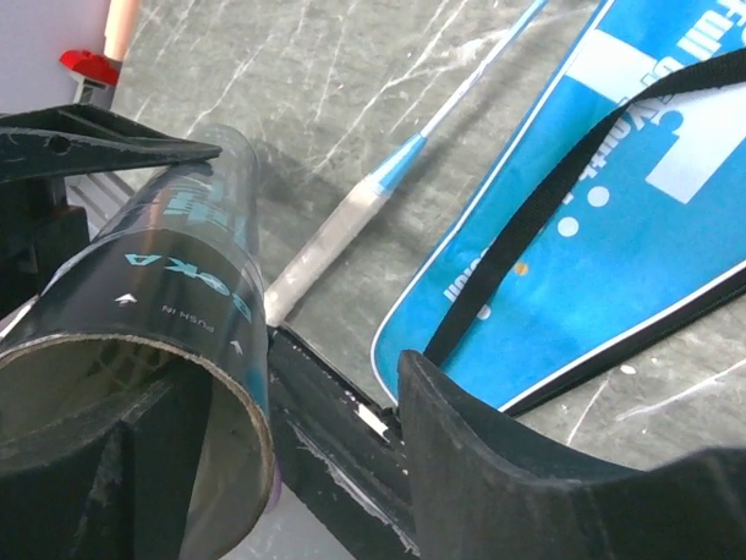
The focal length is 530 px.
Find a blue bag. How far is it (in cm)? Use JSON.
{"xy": [599, 247], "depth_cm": 31.8}
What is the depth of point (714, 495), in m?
0.033
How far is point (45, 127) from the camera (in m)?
0.244
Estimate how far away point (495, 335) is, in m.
0.356
